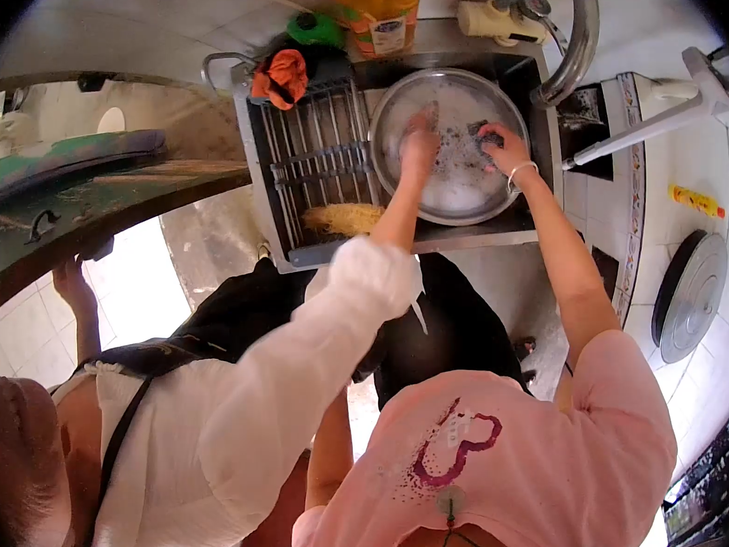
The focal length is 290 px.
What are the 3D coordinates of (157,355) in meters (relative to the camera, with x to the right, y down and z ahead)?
(-0.252, 0.096, 0.271)

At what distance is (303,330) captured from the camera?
277 mm

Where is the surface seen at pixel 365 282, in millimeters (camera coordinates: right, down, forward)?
(1, 10, 312)

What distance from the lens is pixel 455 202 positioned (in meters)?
0.60

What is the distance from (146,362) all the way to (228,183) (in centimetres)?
57.5

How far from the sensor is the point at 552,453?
153mm

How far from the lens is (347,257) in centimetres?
33.0

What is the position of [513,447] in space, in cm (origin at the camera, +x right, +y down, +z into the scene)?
(12.4, 14.2, 18.1)

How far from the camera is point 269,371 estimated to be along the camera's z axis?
225mm

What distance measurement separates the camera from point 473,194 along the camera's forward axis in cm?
59.5

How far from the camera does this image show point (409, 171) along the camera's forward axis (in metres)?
0.40

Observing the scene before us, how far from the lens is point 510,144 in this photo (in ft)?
1.32

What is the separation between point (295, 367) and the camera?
23.3cm
